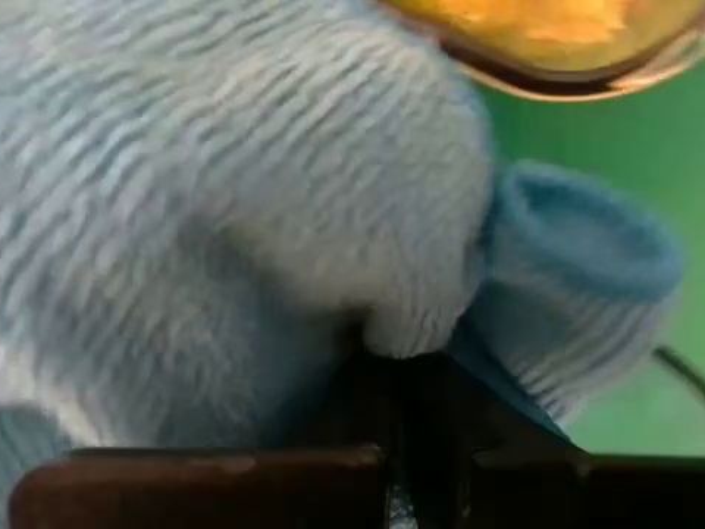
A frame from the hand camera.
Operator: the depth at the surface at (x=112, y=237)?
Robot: 69 mm
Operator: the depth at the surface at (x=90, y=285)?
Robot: 70 mm
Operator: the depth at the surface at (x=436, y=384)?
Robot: 77 mm
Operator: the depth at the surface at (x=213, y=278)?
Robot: 77 mm
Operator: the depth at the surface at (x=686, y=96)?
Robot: 146 mm
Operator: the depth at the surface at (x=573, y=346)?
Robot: 91 mm
